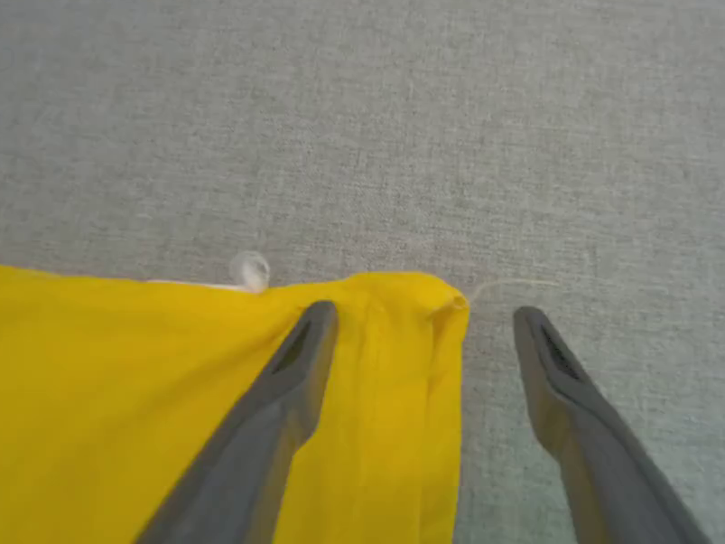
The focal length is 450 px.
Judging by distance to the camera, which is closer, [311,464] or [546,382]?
[546,382]

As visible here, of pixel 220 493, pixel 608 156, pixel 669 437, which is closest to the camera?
pixel 220 493

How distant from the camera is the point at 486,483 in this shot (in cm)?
10.3

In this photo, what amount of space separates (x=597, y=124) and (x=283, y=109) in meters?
0.10

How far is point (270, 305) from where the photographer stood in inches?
4.70

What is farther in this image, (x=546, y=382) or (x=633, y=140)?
(x=633, y=140)

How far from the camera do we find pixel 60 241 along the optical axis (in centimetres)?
13.7

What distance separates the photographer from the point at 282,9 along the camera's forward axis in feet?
0.52

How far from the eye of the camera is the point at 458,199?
0.13m

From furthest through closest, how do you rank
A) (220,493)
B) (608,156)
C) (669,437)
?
(608,156) > (669,437) > (220,493)

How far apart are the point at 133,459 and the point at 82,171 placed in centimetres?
8.8

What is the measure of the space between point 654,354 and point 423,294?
0.06 m

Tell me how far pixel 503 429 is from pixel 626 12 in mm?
145

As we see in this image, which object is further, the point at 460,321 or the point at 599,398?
the point at 460,321

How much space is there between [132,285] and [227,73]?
0.07 meters

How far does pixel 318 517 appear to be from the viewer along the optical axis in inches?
4.07

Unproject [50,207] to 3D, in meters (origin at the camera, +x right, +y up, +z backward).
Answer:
(-0.094, 0.019, -0.142)

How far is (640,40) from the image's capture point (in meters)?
0.14

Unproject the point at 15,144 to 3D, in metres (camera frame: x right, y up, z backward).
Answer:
(-0.112, 0.041, -0.152)

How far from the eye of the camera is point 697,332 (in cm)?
10.6

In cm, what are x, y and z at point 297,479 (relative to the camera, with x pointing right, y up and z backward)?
(-1.5, -4.9, -10.7)

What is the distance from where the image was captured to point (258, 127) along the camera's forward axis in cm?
14.2

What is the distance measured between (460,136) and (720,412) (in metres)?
0.10
